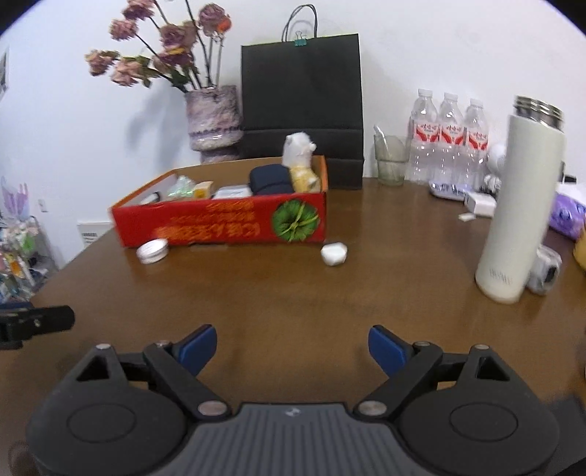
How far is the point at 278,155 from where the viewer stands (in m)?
0.534

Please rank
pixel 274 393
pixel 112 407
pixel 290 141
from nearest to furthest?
1. pixel 112 407
2. pixel 274 393
3. pixel 290 141

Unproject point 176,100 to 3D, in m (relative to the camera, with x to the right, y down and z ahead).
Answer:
(-0.330, -0.458, 0.605)

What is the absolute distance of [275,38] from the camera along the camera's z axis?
0.463 m

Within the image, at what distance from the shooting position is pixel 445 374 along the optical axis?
80 millimetres

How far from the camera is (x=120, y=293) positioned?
281mm

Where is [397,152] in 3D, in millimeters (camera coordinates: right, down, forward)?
(220, -238, 518)

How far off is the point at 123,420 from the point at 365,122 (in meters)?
0.650

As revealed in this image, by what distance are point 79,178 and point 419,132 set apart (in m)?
1.224

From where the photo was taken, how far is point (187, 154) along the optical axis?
2.274 feet

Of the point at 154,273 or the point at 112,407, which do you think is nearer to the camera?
the point at 112,407

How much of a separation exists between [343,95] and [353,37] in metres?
0.123

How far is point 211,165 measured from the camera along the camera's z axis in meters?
0.513

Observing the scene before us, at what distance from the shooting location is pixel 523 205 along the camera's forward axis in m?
0.176

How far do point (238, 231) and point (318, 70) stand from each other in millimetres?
356

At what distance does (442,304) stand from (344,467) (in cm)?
24.1

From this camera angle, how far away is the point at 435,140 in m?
0.480

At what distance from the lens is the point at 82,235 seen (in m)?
1.005

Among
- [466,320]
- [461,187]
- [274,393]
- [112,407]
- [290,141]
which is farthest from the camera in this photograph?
[461,187]

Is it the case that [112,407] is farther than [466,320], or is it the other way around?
[466,320]

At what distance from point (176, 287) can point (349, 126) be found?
41.0 cm

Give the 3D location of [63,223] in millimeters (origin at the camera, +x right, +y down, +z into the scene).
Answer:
(-1194, -213, 1015)

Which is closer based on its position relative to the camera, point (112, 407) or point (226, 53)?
point (112, 407)
